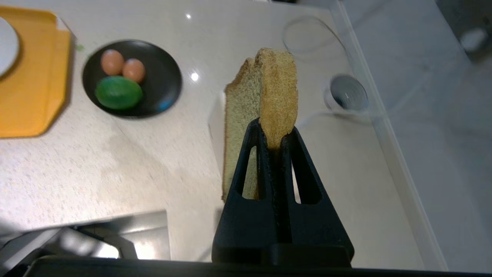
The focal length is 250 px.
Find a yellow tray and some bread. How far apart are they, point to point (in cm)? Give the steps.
Yellow tray: at (33, 84), depth: about 50.0 cm
Bread: at (265, 80), depth: about 10.8 cm
Offset in the image plane: about 45.9 cm
Depth offset = 50.0 - 10.8 = 39.2 cm
Straight-line distance = sqrt(offset in the image plane^2 + depth offset^2) = sqrt(45.9^2 + 39.2^2) = 60.4 cm
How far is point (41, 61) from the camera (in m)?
0.521
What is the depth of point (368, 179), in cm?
66.4
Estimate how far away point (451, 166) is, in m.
0.560
